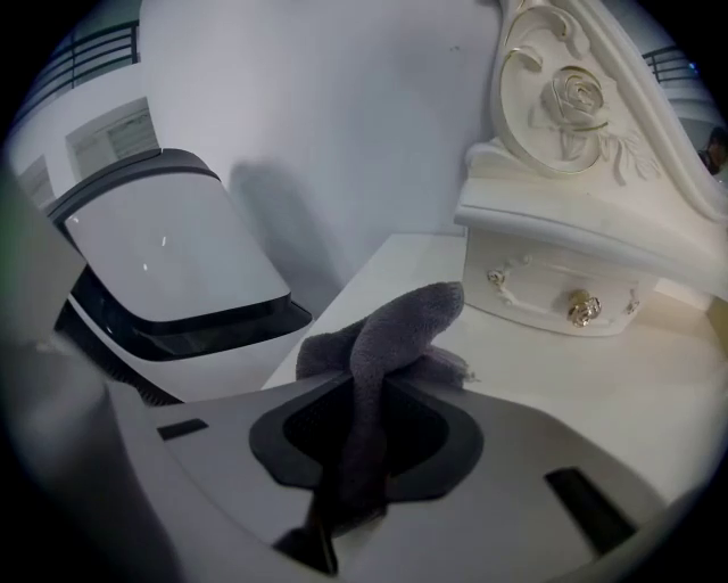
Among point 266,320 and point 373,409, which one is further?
point 266,320

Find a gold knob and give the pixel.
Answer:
(584, 305)

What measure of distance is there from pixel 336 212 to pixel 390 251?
152mm

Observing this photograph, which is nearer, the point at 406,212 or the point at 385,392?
the point at 385,392

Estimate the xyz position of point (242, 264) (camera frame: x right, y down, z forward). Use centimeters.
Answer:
(-22.2, -4.7, 26.3)

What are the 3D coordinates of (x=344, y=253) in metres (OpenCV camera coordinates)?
(-0.056, -0.087, 0.384)

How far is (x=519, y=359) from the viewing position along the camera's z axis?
0.324ft

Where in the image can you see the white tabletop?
[592,377]

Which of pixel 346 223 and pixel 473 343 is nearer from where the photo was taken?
pixel 473 343

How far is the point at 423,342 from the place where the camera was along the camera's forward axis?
99mm

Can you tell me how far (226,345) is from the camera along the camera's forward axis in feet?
0.706

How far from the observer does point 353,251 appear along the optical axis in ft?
1.202

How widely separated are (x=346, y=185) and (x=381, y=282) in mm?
196

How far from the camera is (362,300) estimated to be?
7.36 inches

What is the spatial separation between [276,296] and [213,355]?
167 mm

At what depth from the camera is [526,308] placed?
0.098 meters

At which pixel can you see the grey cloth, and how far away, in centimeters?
(393, 329), 10.0 centimeters

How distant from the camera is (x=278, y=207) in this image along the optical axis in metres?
0.384

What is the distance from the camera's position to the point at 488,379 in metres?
0.097

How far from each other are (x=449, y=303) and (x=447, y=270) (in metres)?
0.106
